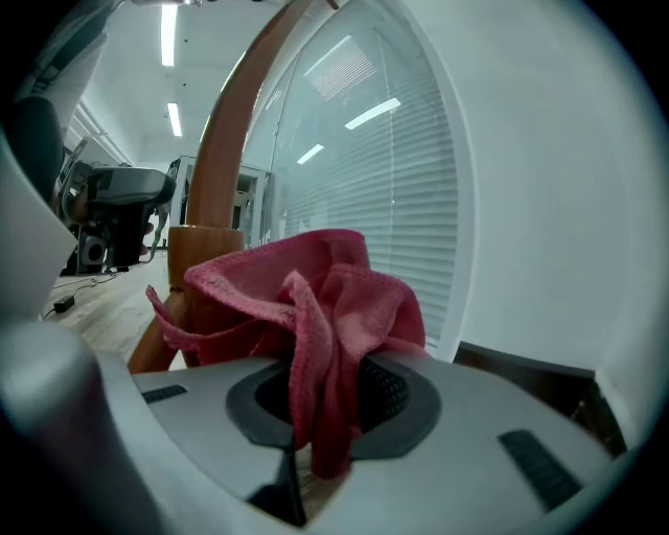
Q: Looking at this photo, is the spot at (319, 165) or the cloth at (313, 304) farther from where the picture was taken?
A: the spot at (319, 165)
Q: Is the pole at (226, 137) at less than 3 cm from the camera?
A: no
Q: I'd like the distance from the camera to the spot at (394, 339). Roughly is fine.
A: 9 cm
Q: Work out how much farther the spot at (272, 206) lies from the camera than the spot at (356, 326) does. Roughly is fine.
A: 78 cm
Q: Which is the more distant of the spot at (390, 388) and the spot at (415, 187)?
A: the spot at (415, 187)
